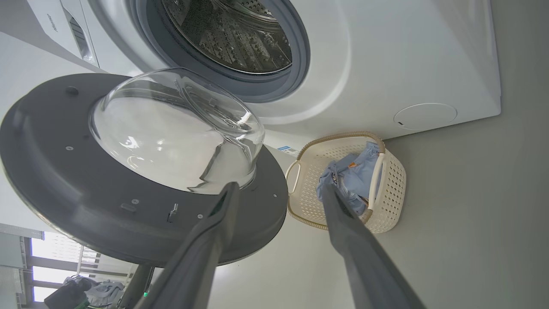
The Euclidean distance from the round cover at (424,116) to the surface at (396,22) measures 22 cm.
The Euclidean distance from the surface at (307,96) to the surface at (294,110) measures 7 cm.
The Euclidean distance from the surface at (501,137) to the surface at (415,35) measures 27 cm.
